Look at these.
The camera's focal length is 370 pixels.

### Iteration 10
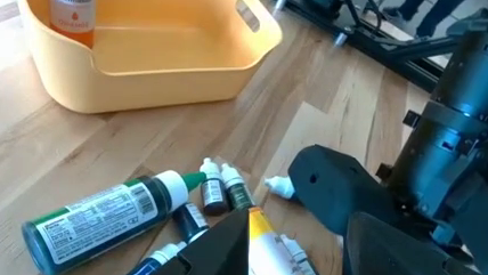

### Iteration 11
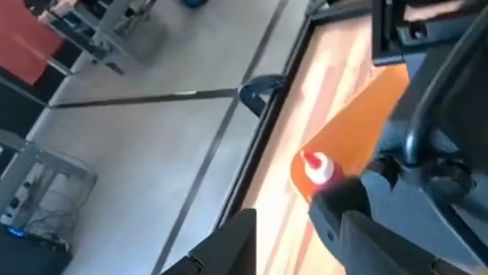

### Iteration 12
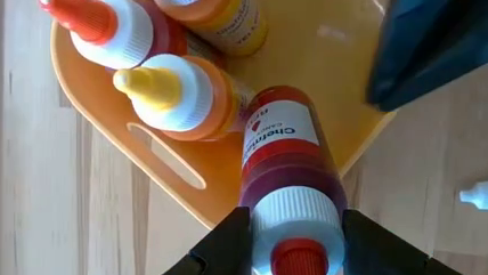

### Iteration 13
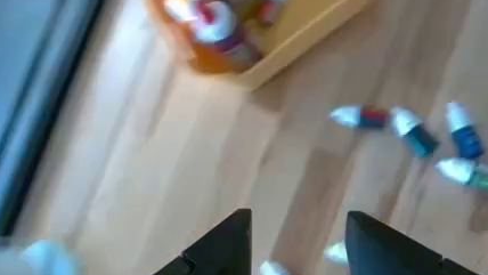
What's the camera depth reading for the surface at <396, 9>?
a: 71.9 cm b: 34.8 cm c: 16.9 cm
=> b: 34.8 cm
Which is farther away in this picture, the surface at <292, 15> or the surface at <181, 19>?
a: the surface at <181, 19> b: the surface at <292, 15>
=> b: the surface at <292, 15>
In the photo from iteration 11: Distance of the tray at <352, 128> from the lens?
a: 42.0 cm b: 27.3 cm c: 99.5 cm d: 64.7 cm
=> a: 42.0 cm
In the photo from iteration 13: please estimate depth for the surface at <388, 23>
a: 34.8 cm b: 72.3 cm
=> a: 34.8 cm
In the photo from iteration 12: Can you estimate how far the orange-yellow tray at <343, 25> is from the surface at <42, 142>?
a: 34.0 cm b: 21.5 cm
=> b: 21.5 cm
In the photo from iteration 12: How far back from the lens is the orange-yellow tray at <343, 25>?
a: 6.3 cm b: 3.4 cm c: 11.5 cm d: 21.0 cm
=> d: 21.0 cm
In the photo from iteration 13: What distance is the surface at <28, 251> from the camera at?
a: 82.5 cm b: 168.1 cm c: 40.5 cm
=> c: 40.5 cm
